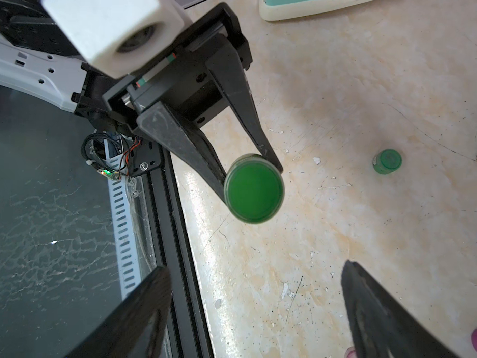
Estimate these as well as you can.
The sideways and vertical offset from the gripper's axis to the lid at 253,181 is 0.2 centimeters left and 1.9 centimeters up.
Projected onto the approach axis, the distance from the fingertips to the small green paint jar at 388,160 comes to 25.1 centimeters.
Measured left/right from the fingertips, the small green paint jar at 388,160 sits 20.8 centimeters right.
The lid at 253,181 lies ahead of the gripper tips, along the gripper axis, by 3.8 centimeters.
